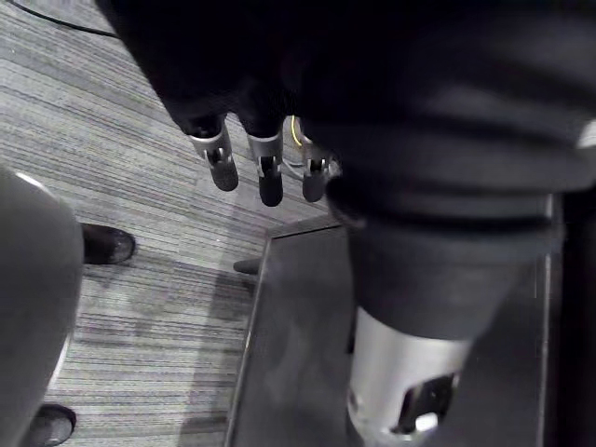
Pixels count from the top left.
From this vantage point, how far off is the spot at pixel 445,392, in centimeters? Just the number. 7.8
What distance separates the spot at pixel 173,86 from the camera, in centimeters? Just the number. 9.1
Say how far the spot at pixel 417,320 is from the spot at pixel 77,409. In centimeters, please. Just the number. 64.4
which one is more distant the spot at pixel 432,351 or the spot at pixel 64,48 spot at pixel 64,48
